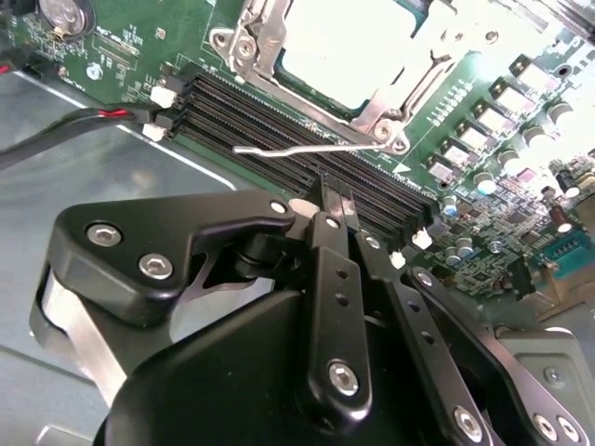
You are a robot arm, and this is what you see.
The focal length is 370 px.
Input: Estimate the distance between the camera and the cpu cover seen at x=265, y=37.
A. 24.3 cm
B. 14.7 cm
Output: B
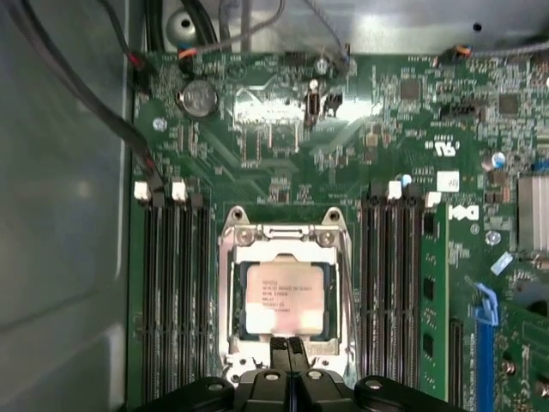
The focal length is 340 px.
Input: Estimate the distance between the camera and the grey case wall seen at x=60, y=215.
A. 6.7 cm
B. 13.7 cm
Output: B
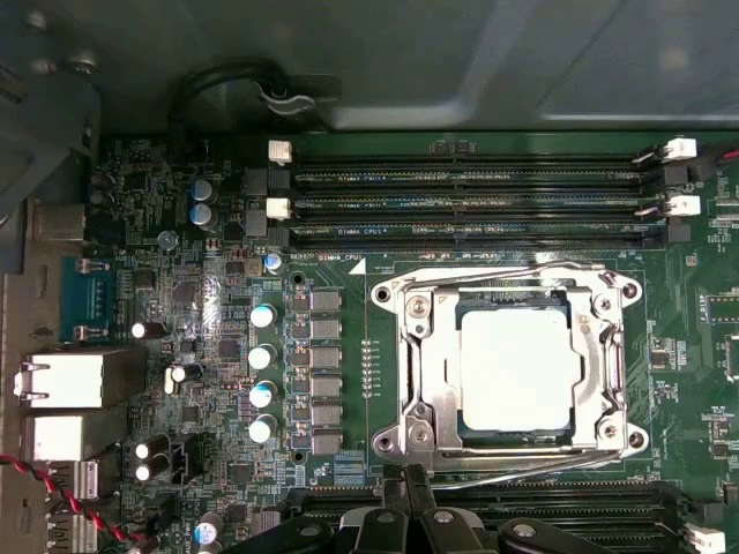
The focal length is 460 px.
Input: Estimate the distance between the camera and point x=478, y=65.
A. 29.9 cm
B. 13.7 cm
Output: B
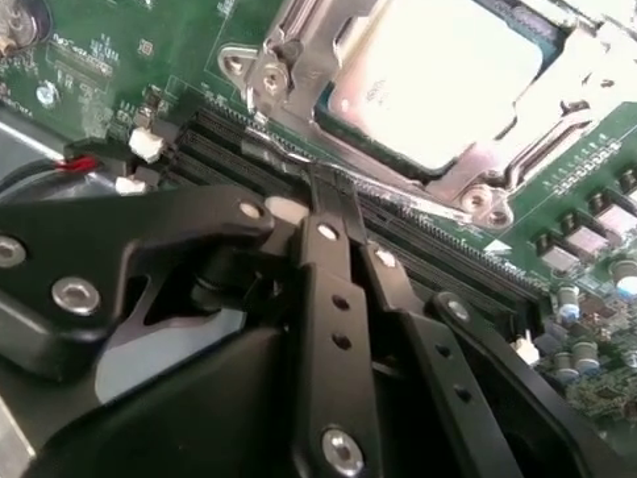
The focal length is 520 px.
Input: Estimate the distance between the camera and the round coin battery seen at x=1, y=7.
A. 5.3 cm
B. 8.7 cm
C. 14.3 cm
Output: C
